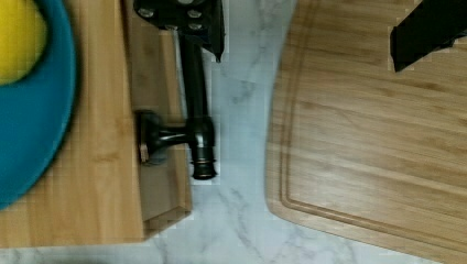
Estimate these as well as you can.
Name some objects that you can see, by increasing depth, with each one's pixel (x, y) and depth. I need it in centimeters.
yellow fruit: [23, 30]; 24.4 cm
wooden drawer: [96, 190]; 27.8 cm
blue plate: [35, 111]; 28.5 cm
wooden cutting board: [360, 150]; 35.3 cm

